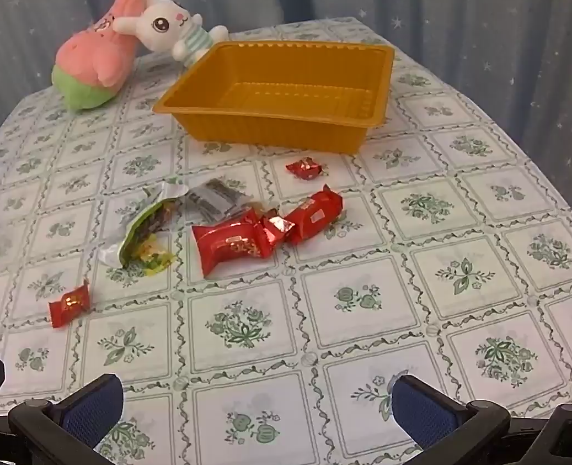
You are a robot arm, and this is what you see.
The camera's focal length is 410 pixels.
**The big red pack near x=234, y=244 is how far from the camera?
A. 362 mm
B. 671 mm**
A

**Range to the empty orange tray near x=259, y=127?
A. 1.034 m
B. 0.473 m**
B

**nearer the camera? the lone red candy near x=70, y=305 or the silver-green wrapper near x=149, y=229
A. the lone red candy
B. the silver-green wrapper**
A

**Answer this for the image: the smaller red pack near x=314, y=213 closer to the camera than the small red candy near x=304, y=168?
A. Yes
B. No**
A

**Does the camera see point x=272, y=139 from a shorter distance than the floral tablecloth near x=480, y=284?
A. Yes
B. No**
B

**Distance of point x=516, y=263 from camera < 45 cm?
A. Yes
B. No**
A

